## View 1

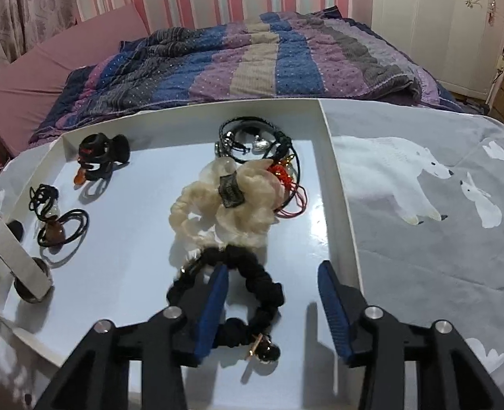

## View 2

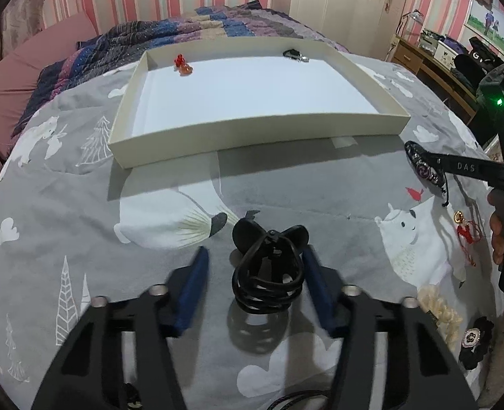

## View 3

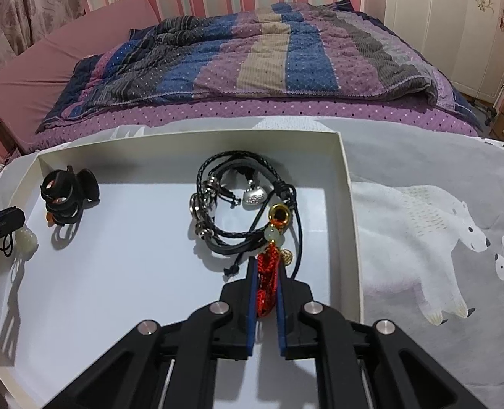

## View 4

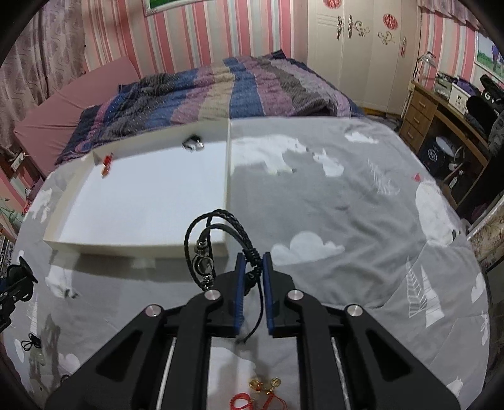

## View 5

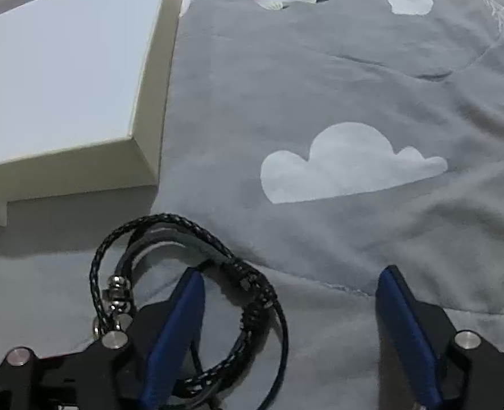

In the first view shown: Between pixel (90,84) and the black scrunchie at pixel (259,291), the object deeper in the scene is pixel (90,84).
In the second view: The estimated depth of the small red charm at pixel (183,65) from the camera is 25.5 cm.
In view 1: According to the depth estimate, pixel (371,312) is 7.0 cm from the camera.
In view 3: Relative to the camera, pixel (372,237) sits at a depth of 13.4 cm.
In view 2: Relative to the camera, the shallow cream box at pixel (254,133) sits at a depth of 17.1 cm.
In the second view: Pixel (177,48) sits 25.6 cm from the camera.
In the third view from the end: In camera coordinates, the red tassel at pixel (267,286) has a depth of 11.1 cm.
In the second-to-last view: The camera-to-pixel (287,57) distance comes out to 200.6 cm.
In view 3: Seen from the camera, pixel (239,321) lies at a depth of 7.1 cm.
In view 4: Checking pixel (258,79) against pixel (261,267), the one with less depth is pixel (261,267).
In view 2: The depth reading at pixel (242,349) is 10.7 cm.
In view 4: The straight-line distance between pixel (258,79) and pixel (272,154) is 122.1 cm.
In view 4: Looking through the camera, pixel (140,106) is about 113.4 cm away.
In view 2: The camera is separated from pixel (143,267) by 12.7 cm.
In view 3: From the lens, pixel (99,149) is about 17.8 cm away.
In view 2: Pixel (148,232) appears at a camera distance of 14.0 cm.
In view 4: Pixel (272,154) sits 29.8 cm from the camera.
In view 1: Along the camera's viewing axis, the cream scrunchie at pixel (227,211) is 16.0 cm out.
